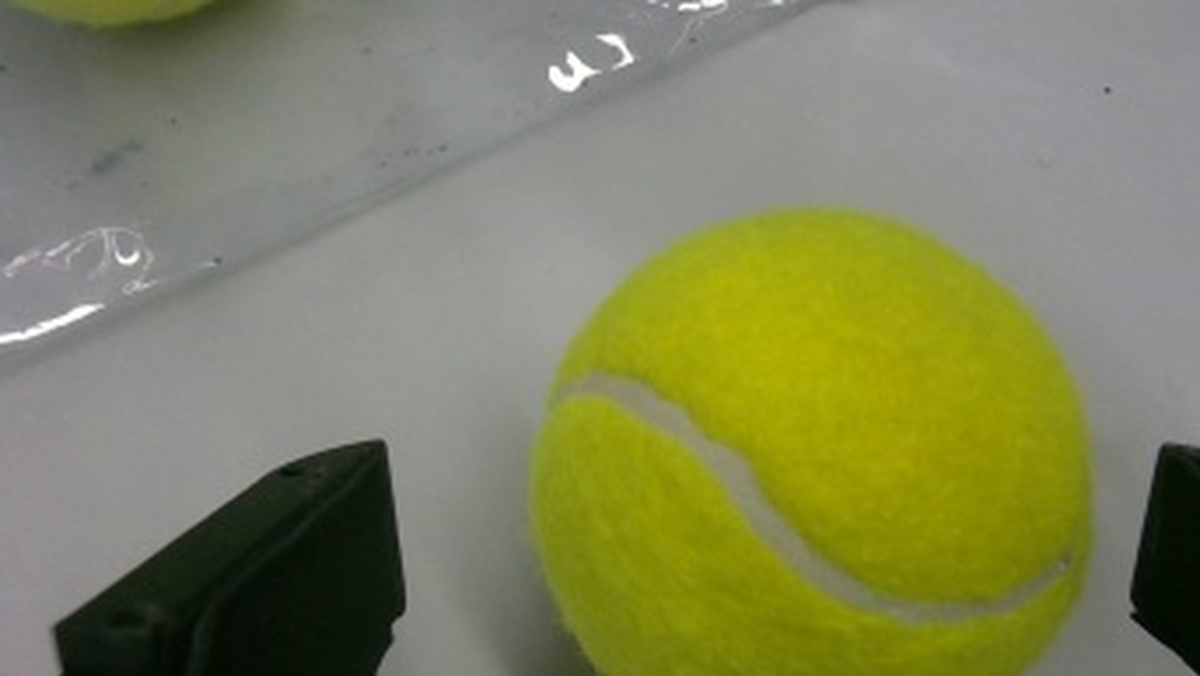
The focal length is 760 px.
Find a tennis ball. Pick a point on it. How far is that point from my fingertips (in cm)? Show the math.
Where the fingertips would meet: pixel (762, 463), depth ~ 11.2 cm
Tennis ball: pixel (809, 481), depth ~ 6.6 cm
Forward = object depth - fingertip depth = 6.6 - 11.2 = -4.6 cm
Right of the fingertips ~ 0.1 cm
Down from the fingertips ~ -0.1 cm
Total distance = sqrt(forward**2 + right**2 + down**2) = sqrt((-4.6)**2 + 0.1**2 + (-0.1)**2) = 4.6 cm
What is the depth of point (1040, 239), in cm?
15.0
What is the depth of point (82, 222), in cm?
14.6
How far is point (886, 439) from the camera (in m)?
0.067
